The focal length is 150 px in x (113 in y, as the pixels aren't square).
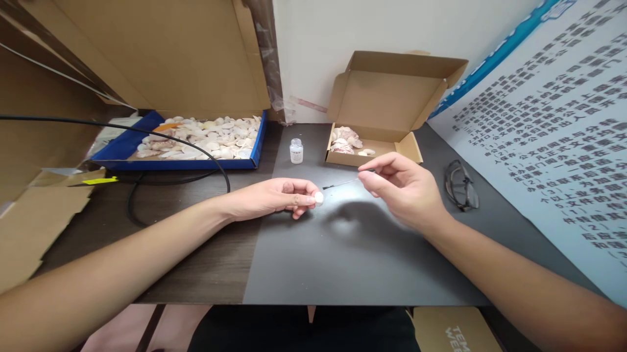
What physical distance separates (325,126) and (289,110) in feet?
0.352

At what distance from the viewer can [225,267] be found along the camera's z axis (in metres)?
0.192

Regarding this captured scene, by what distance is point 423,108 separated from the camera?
29.9 centimetres

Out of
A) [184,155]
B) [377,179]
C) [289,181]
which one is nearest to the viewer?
[377,179]

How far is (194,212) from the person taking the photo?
0.571 ft

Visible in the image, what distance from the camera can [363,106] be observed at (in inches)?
12.52

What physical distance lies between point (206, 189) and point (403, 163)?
1.015 ft

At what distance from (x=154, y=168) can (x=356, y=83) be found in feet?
1.421

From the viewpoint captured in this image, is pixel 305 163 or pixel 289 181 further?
pixel 305 163

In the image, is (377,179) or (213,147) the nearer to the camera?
(377,179)

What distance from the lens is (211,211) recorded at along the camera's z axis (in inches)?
6.98

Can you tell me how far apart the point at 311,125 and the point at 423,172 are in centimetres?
31.7

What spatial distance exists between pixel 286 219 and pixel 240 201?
8.6 centimetres

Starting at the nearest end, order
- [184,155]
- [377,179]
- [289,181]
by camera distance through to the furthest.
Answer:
[377,179]
[289,181]
[184,155]

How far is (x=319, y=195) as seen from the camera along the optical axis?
205mm

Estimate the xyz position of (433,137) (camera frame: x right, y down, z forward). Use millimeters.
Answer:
(330, -129, 407)

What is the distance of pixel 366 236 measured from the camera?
227 millimetres

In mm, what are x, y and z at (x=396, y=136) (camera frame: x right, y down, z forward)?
(203, -117, 358)

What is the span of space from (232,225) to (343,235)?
0.164 meters

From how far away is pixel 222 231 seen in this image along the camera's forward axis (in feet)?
0.730

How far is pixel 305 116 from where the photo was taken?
1.265ft

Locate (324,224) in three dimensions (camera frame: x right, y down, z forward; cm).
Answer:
(2.3, 9.9, 23.0)

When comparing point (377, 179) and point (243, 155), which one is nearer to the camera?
point (377, 179)
